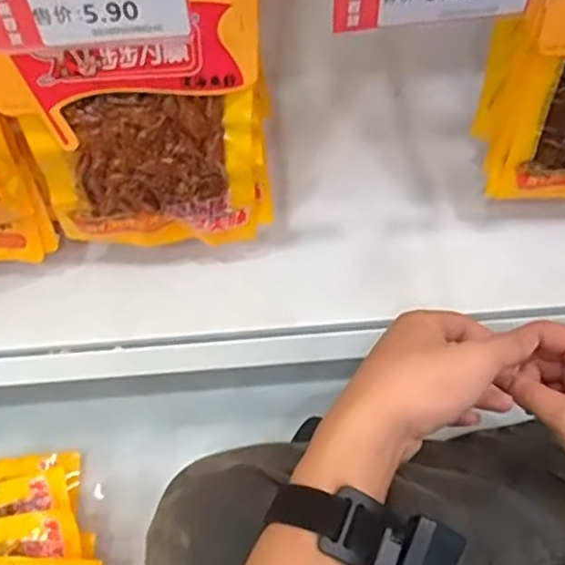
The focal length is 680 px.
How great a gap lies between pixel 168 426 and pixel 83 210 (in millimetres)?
246

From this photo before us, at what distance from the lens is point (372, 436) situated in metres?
0.356

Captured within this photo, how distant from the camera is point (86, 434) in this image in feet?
2.205

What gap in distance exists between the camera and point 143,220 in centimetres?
56.8

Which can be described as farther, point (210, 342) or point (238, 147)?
point (210, 342)

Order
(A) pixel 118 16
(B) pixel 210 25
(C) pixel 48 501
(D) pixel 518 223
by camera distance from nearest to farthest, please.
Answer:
(A) pixel 118 16
(B) pixel 210 25
(C) pixel 48 501
(D) pixel 518 223

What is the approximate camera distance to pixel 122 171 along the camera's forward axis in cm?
52.6

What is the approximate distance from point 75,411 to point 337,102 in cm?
42.6

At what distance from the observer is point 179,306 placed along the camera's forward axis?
0.624 m

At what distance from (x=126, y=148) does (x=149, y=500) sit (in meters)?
0.333

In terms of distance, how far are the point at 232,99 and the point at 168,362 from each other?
0.242 meters

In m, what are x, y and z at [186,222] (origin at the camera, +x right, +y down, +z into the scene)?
(-0.081, -0.050, 0.575)

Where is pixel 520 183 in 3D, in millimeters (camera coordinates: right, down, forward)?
(205, -85, 598)

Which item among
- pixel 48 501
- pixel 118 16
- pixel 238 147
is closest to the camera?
pixel 118 16

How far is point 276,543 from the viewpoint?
0.330 m

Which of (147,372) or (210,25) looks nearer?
(210,25)

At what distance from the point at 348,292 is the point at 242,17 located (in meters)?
0.268

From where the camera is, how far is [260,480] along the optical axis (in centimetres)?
40.2

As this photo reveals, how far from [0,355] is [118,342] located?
0.343 ft

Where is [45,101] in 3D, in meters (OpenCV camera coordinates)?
(-0.163, -0.124, 0.471)

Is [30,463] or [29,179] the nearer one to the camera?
[29,179]

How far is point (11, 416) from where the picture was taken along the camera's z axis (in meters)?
0.691

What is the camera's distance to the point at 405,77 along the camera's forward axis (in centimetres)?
77.9
